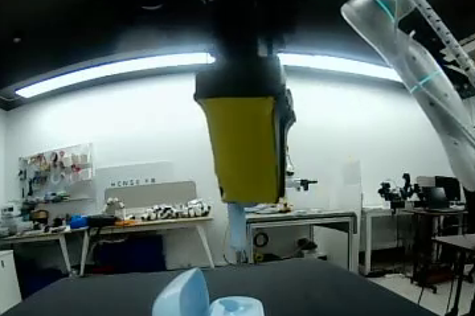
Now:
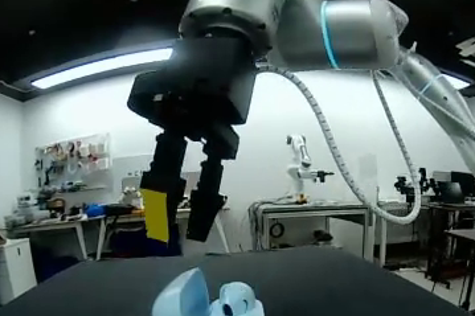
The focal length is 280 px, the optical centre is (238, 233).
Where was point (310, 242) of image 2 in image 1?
[294, 251]
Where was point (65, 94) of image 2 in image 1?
[49, 103]
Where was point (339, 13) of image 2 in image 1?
moved
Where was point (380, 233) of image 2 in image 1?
[365, 240]
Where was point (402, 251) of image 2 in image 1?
[387, 257]
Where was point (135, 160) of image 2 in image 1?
[118, 170]
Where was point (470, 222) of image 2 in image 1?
[456, 228]
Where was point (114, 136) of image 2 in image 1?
[97, 146]
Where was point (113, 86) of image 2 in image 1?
[96, 95]
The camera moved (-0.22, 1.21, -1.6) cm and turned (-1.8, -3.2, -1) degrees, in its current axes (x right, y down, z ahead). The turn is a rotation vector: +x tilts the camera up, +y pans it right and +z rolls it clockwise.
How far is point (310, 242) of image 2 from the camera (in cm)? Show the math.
Same point in image 1: (294, 251)
Lens distortion: small
Without the rotation = (294, 251) rotated by (1.8, 3.2, 1) degrees = (310, 243)
Shift in y = 243 − 242 = 1 px, too small to triangulate
Estimated depth ≈ 306.6 cm
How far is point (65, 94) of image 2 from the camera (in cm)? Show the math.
Same point in image 1: (49, 103)
Lens distortion: too large to triangulate
Estimated depth ≈ 282.7 cm
